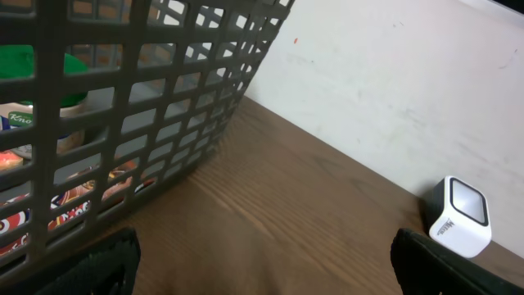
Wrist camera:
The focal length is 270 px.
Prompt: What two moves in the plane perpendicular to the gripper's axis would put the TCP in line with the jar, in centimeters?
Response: 20.7 centimeters to the left / 4.3 centimeters up.

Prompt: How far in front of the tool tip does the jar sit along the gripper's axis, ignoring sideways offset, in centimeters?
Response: Around 16.1 centimeters.

